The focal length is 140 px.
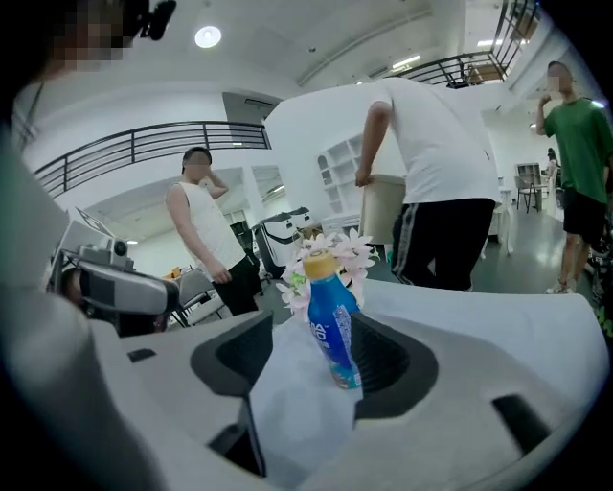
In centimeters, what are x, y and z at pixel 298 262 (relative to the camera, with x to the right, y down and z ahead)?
(-2.0, 4.7, 30.7)

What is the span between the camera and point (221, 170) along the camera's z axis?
2.57m

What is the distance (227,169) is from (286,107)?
192.8cm

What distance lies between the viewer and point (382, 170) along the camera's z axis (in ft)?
6.39

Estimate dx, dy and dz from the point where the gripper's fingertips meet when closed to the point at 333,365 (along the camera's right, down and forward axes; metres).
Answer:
(0.044, 0.122, 0.056)

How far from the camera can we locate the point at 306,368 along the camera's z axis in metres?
0.24

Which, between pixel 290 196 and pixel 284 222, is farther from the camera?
pixel 290 196

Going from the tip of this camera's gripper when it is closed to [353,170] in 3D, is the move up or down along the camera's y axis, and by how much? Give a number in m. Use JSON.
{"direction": "up", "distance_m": 1.202}

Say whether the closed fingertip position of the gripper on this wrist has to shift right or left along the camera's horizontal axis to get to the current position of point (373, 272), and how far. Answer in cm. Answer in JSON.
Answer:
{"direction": "right", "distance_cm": 89.1}

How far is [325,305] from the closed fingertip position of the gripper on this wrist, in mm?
49

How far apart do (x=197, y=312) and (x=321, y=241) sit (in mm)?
1613

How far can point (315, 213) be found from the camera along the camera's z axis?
3022 mm

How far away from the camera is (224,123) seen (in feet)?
8.32

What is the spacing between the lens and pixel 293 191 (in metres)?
3.28

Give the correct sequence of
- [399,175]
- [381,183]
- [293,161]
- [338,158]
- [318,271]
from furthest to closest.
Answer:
[293,161] → [338,158] → [399,175] → [381,183] → [318,271]

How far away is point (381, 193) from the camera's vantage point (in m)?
0.77

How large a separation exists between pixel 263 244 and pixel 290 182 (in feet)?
5.51

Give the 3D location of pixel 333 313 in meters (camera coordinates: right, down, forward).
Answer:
(0.028, 0.077, 0.142)

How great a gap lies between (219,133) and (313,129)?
2163mm

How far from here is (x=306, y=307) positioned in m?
0.26

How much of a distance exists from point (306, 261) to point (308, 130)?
318.1 cm

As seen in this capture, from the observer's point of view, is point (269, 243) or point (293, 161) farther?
point (293, 161)

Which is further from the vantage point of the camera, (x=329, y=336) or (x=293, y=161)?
(x=293, y=161)

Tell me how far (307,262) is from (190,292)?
183.3cm

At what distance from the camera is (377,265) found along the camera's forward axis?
1.97 meters

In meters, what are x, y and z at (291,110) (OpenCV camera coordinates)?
(-0.349, -2.833, 2.514)

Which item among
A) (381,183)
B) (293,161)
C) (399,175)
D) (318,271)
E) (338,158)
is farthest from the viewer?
(293,161)
